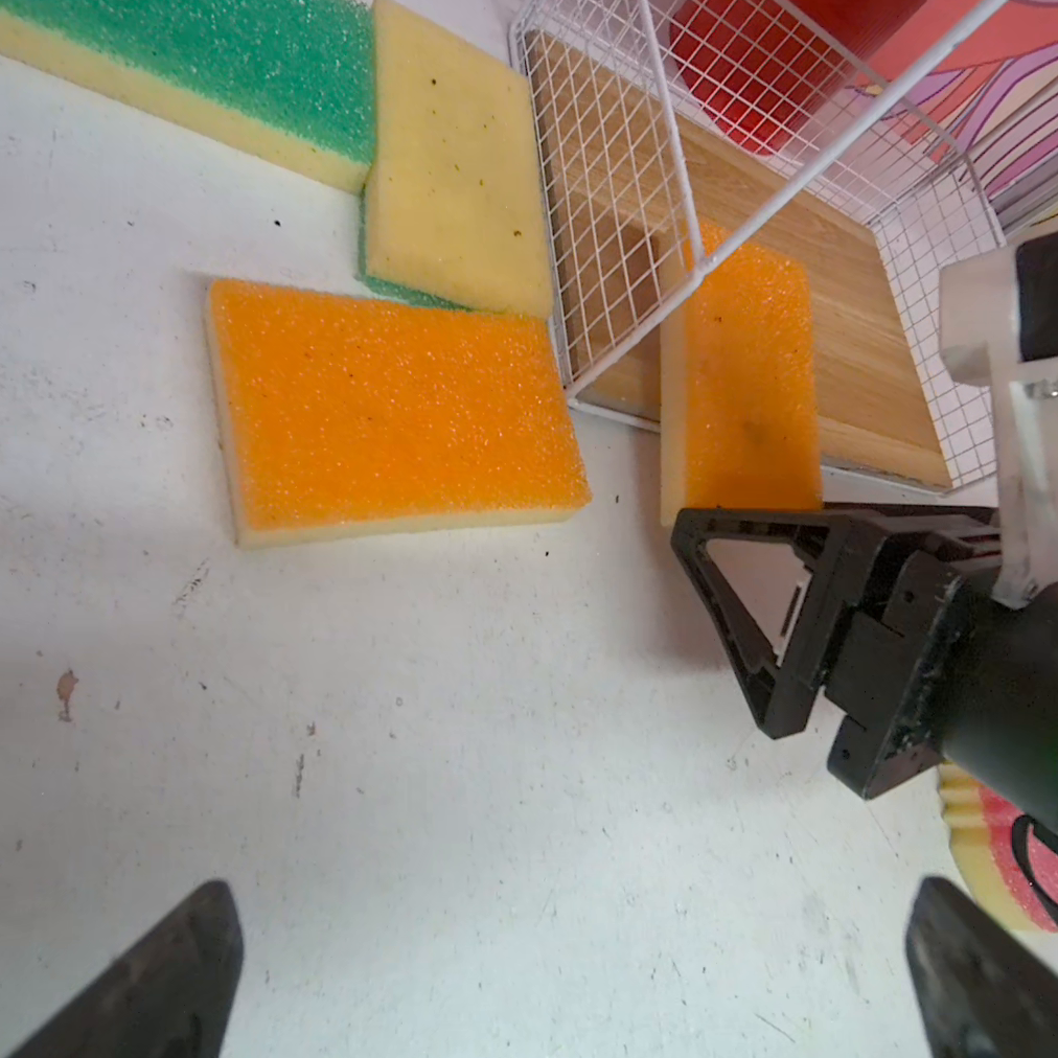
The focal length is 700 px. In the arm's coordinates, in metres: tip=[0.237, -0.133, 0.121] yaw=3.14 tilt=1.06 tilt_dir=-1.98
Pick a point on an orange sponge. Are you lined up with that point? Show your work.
Orange sponge: pixel (737, 420)
Where the gripper would land if lowered straight down: (306, 917)
Error right in the image ~ 0.129 m
Error up in the image ~ 0.161 m
Image right, in the arm's axes = (cos(yaw), sin(yaw)) = (cos(3.14), sin(3.14)) = (-1.000, 0.002)
Image up, in the arm's axes = (-sin(yaw), cos(yaw)) = (-0.002, -1.000)
Move = error right * image right + error up * image up = 0.129 * (-1.000, 0.002) + 0.161 * (-0.002, -1.000) = (-0.129, -0.161) m
Goal = tip + move = (0.237, -0.133) + (-0.129, -0.161) = (0.108, -0.294) m
Distance to move = sqrt((-0.129)**2 + (-0.161)**2) = 0.206 m
Lined up (within 0.02 m)? 0.206 >= 0.02, so no
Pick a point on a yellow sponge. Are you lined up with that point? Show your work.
Yellow sponge: pixel (452, 193)
Where the gripper would land if lowered straight down: (306, 917)
Error right in the image ~ 0.011 m
Error up in the image ~ 0.222 m
Image right, in the arm's axes = (cos(yaw), sin(yaw)) = (cos(3.14), sin(3.14)) = (-1.000, 0.002)
Image up, in the arm's axes = (-sin(yaw), cos(yaw)) = (-0.002, -1.000)
Move = error right * image right + error up * image up = 0.011 * (-1.000, 0.002) + 0.222 * (-0.002, -1.000) = (-0.011, -0.222) m
Goal = tip + move = (0.237, -0.133) + (-0.011, -0.222) = (0.226, -0.355) m
Distance to move = sqrt((-0.011)**2 + (-0.222)**2) = 0.222 m
Lined up (within 0.02 m)? 0.222 >= 0.02, so no
